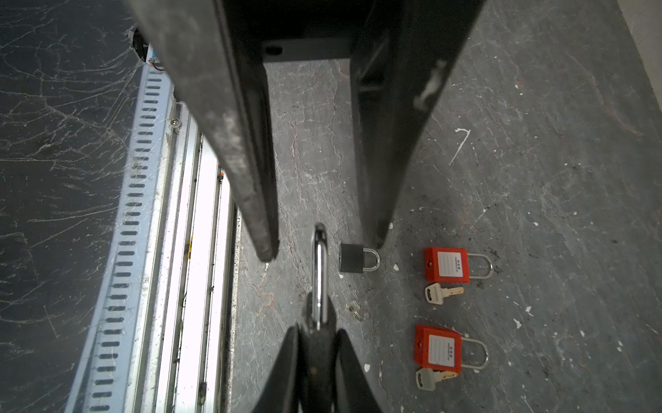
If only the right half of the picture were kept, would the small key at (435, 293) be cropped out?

no

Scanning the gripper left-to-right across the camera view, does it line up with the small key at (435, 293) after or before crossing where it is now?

after

